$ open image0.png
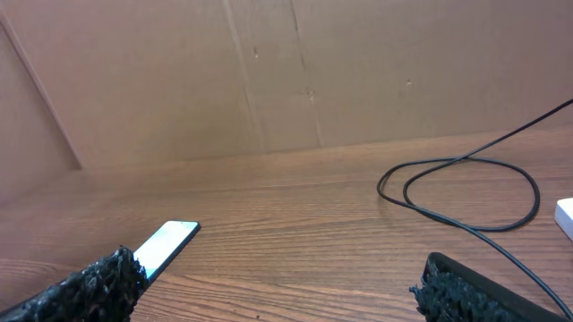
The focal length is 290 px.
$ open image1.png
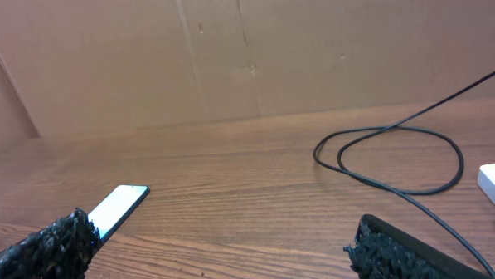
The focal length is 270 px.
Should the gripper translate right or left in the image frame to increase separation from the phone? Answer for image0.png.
right
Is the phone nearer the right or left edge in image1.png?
left
